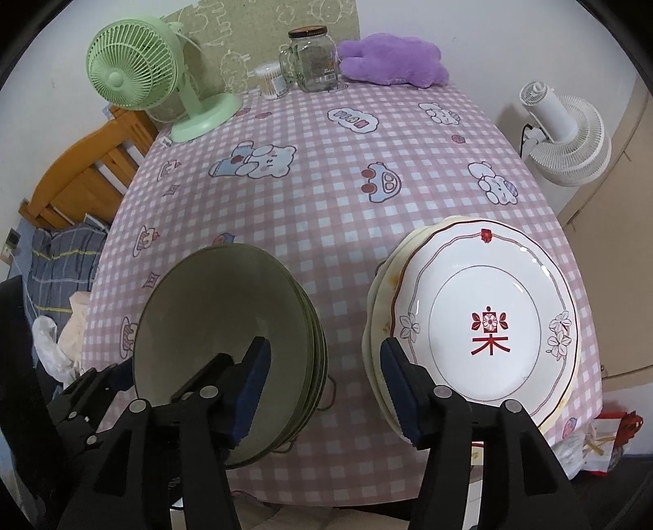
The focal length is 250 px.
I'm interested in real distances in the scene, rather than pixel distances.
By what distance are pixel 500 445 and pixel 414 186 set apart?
0.28 meters

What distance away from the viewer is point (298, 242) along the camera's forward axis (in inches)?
10.18

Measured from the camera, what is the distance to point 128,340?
240 millimetres

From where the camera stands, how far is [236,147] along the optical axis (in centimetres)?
34.9

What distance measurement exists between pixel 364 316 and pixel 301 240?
102 millimetres

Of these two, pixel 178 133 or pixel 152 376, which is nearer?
pixel 152 376

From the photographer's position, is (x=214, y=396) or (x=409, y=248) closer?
(x=214, y=396)

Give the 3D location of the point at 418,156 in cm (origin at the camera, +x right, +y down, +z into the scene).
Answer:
(12.7, -16.5, 29.1)

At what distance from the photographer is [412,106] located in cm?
34.6

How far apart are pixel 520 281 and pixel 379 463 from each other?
201mm

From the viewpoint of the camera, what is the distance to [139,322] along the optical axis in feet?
0.45

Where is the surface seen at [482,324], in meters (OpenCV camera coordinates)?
(0.129, 0.037, 0.175)

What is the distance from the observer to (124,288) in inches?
10.68

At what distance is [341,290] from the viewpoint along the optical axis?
0.23 meters

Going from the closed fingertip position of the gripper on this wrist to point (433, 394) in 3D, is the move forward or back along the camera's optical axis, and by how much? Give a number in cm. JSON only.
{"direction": "back", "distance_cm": 5.8}

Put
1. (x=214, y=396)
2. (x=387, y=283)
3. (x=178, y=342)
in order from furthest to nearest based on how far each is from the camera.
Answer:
(x=387, y=283) > (x=178, y=342) > (x=214, y=396)

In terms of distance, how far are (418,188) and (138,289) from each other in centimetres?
37.6

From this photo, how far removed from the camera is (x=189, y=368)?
0.475ft

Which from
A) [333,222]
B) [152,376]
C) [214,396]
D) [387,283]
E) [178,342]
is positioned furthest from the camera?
[333,222]

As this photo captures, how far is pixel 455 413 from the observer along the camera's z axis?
6.1cm

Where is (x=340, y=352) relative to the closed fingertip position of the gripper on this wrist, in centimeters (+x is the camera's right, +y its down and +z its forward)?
(1.3, 2.6, 8.0)

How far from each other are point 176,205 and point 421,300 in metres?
0.35

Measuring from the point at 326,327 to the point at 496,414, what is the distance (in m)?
0.17

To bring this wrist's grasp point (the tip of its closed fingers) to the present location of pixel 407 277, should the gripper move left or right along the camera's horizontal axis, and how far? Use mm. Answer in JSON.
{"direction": "right", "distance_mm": 58}

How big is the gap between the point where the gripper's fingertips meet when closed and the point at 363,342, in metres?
0.05

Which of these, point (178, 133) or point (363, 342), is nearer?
point (363, 342)

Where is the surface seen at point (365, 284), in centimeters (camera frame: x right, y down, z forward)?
(3.8, 0.4, 23.1)
